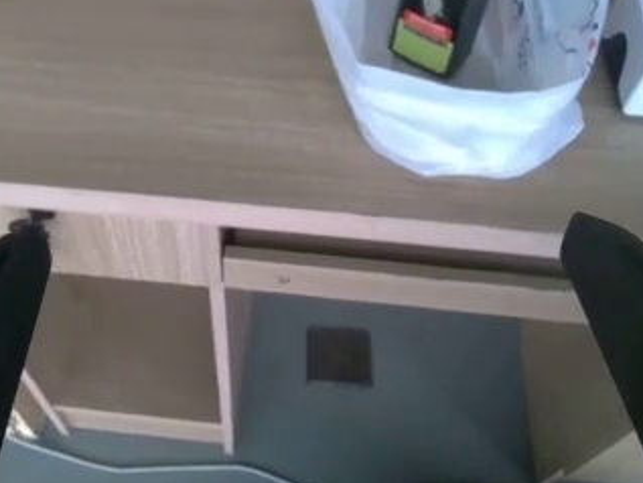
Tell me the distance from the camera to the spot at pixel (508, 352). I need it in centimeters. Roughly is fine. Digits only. 119
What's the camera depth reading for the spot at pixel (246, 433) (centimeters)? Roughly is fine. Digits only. 106
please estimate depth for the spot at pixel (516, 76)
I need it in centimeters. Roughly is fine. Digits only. 53
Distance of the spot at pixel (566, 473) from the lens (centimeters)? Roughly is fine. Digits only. 97
